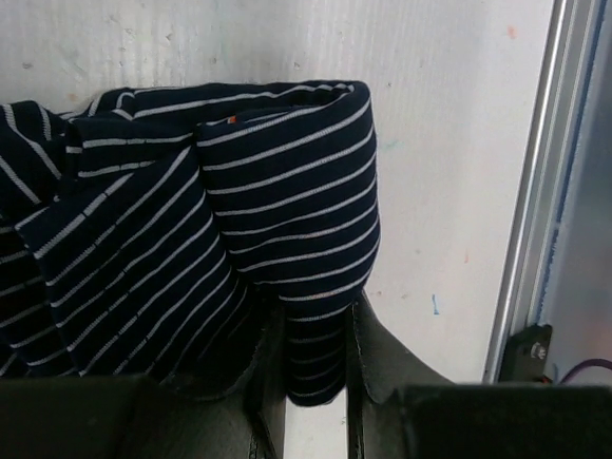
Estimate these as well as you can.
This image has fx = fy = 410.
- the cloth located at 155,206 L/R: Left.
